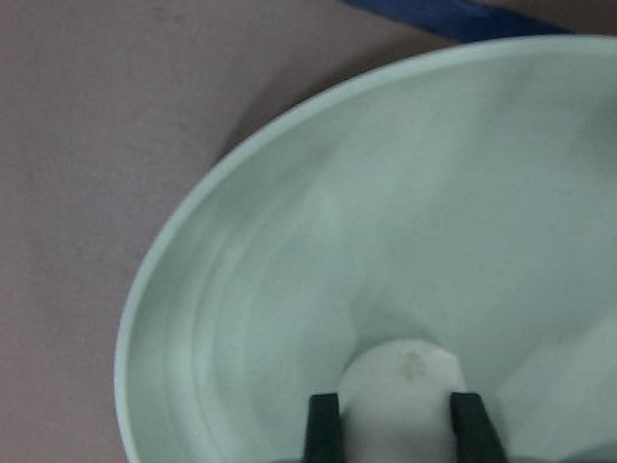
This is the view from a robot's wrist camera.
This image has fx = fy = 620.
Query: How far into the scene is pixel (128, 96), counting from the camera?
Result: 152mm
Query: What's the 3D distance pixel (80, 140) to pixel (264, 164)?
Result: 55mm
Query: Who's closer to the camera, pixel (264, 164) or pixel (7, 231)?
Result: pixel (264, 164)
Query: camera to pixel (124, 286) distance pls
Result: 179mm
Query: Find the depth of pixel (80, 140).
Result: 159mm
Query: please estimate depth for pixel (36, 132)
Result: 159mm
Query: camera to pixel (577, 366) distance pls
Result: 169mm
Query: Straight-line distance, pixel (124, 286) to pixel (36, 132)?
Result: 48mm
